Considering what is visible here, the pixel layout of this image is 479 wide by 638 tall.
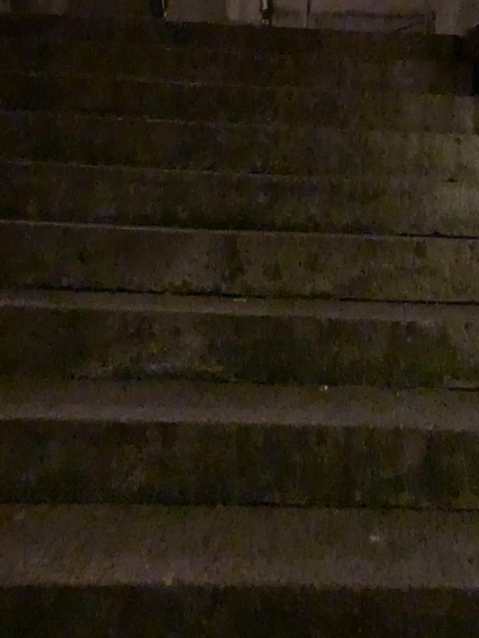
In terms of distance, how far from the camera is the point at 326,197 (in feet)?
7.73

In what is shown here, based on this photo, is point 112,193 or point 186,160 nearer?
point 112,193

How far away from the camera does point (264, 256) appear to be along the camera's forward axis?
2095 mm

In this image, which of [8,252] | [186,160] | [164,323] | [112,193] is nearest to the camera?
[164,323]

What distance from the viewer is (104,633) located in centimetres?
117

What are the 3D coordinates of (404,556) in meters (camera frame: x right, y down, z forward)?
(0.28, 0.40, 1.29)

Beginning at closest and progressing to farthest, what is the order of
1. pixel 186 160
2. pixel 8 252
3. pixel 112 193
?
pixel 8 252
pixel 112 193
pixel 186 160

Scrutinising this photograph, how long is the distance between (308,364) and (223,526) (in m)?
0.50

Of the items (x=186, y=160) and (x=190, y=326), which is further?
(x=186, y=160)

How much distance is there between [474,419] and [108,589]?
809mm

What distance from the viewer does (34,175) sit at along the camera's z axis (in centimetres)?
241

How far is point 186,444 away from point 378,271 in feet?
2.74

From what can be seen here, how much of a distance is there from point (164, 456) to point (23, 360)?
1.53 ft

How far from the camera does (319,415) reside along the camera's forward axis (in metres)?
1.53

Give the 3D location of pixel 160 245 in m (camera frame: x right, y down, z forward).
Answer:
(-0.21, -0.20, 2.12)

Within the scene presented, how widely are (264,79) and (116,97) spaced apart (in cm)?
60

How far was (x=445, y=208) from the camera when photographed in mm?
2347

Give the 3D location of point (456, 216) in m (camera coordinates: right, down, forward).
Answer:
(0.64, -0.31, 2.31)

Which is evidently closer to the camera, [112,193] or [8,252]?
[8,252]

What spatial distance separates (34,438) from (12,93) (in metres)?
1.84

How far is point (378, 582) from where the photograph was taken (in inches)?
46.8

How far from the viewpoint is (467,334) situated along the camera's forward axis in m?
1.78

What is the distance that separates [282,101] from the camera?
2969 millimetres
